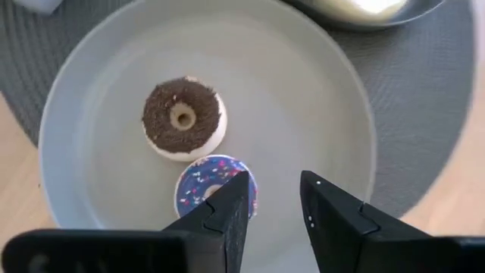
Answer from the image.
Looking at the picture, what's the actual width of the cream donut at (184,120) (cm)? Roughly 5 centimetres
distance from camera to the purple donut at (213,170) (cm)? Roughly 14 centimetres
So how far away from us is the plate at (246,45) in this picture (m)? Roughly 0.18 metres
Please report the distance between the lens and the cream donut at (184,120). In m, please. Roughly 0.14 metres
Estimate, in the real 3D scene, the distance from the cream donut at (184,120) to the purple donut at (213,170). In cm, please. Roughly 3 centimetres
